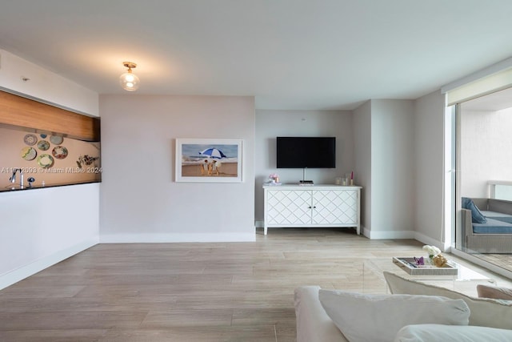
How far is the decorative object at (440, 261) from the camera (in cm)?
218.0
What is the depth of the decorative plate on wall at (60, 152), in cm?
379.9
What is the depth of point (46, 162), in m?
3.578
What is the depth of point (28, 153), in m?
3.340
